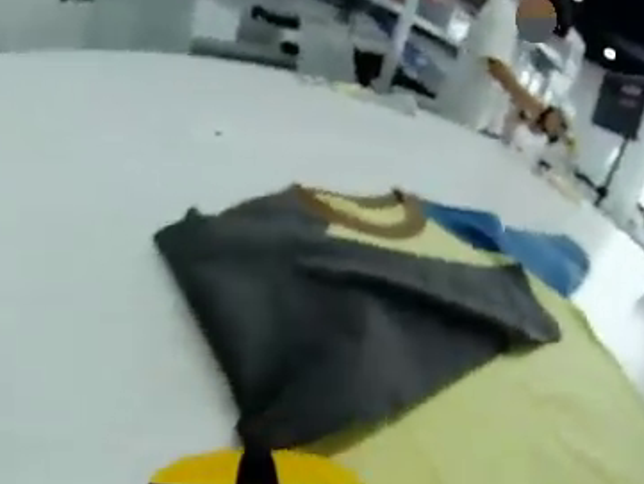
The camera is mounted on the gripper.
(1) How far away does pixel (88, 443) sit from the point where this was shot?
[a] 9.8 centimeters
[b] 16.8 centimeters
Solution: a
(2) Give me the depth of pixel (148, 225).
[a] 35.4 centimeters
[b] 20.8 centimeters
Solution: b
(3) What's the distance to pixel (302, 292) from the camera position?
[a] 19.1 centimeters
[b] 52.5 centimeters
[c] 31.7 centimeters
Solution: a
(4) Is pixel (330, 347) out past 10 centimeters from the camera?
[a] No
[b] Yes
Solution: b
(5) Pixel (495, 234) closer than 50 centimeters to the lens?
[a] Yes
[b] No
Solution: a
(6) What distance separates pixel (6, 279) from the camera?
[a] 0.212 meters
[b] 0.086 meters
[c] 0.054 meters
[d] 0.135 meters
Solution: d
